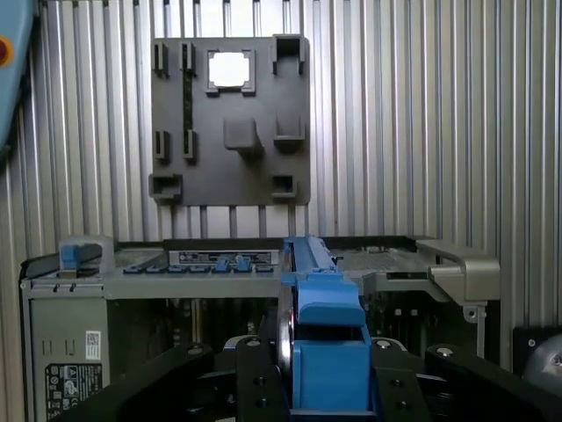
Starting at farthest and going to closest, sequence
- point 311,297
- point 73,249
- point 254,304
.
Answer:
point 254,304 → point 73,249 → point 311,297

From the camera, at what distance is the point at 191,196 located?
1.478 ft

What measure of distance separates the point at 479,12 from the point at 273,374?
544 millimetres

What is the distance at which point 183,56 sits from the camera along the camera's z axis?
1.389ft

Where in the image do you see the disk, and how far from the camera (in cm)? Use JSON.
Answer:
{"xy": [285, 332], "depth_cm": 10.4}

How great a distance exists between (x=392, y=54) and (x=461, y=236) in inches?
10.22

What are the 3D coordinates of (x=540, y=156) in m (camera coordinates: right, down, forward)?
(0.347, -0.075, 0.458)

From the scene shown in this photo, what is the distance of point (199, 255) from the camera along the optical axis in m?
0.442

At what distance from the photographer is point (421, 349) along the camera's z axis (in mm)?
443

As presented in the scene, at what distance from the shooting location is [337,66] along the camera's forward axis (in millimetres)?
452

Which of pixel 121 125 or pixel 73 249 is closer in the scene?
pixel 73 249

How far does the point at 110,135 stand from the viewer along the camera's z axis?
1.491 feet

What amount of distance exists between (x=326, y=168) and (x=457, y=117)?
0.188 meters

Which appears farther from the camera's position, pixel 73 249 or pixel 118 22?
pixel 118 22

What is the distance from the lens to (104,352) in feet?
0.984

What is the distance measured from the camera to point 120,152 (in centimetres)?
45.5

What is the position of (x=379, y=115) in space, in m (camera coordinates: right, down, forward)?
(0.129, -0.129, 0.454)

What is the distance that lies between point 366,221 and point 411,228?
61 mm
